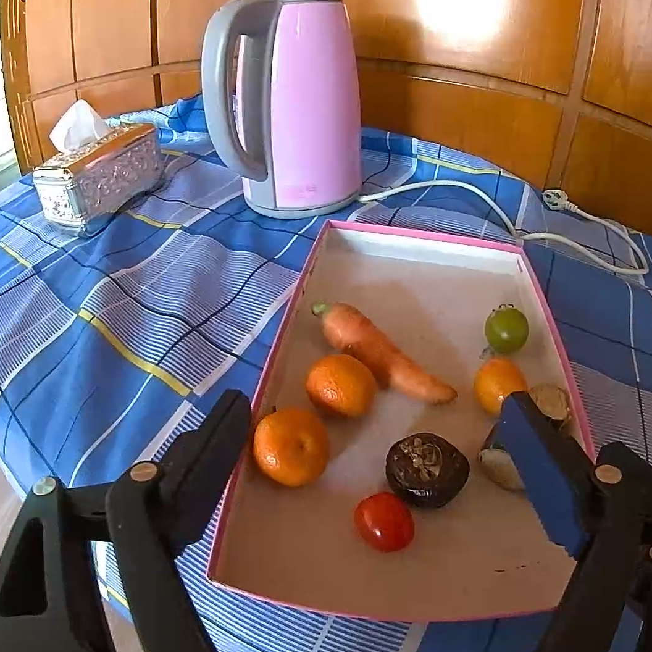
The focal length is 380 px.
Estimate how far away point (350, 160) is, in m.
0.399
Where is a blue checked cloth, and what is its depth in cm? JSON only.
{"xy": [84, 351], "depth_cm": 22.5}
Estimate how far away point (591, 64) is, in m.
0.376
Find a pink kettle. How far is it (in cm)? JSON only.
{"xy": [290, 137], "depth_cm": 34.3}
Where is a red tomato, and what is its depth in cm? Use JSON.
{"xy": [383, 518], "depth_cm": 14.9}
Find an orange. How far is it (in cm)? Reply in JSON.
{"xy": [341, 384], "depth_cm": 19.9}
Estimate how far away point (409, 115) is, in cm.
51.0
